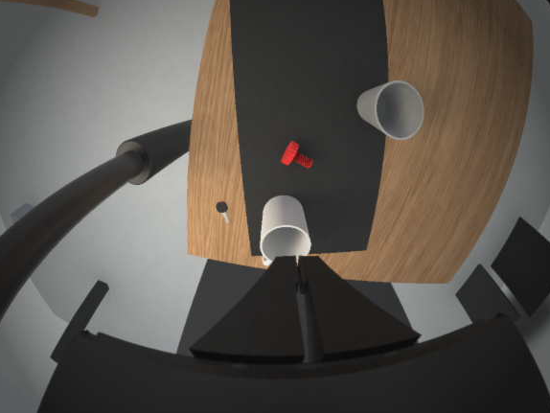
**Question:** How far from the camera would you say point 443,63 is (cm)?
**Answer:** 26.0 cm

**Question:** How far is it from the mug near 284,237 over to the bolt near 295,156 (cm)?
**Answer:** 15.2 cm

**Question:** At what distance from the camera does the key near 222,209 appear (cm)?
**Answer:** 40.0 cm

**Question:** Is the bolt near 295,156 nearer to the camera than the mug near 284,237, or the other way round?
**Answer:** the bolt

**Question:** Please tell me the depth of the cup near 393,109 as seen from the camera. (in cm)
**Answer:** 29.1 cm

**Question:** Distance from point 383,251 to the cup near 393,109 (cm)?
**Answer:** 31.4 cm

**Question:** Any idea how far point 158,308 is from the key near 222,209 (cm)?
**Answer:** 235.5 cm

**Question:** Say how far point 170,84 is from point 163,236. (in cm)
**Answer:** 112.7 cm

